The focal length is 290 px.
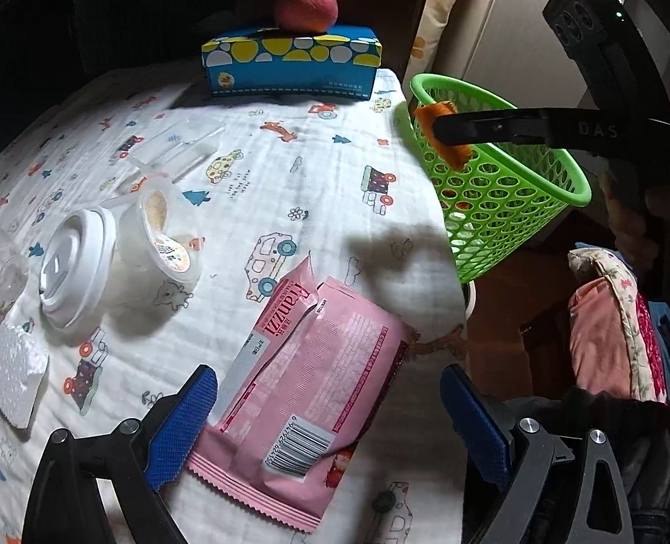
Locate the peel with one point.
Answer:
[458,156]

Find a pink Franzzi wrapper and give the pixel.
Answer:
(312,381)

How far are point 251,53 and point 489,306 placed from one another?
997 mm

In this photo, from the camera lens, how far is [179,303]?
0.520 feet

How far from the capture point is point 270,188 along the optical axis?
22.0 centimetres

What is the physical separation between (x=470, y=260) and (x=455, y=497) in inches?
12.21

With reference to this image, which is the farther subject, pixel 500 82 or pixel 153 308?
pixel 500 82

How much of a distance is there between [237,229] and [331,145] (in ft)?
0.426

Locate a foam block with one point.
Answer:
(15, 375)

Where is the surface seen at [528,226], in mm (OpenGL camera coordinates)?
(234, 58, -284)

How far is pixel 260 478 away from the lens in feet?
0.341

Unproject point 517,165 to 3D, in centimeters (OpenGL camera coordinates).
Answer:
(16.2, 9.7, -20.3)

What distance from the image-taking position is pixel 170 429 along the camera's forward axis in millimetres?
67

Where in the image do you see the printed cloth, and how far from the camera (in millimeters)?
(327, 195), 219 millimeters

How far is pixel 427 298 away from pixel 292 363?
9.7 centimetres

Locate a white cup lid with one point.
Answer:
[76,269]

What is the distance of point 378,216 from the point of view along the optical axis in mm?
212

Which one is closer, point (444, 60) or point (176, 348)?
point (176, 348)

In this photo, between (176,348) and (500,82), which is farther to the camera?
(500,82)

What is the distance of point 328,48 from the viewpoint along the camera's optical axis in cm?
26.4

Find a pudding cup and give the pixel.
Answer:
(164, 242)

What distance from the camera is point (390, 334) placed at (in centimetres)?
14.5

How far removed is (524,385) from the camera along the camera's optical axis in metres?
0.756
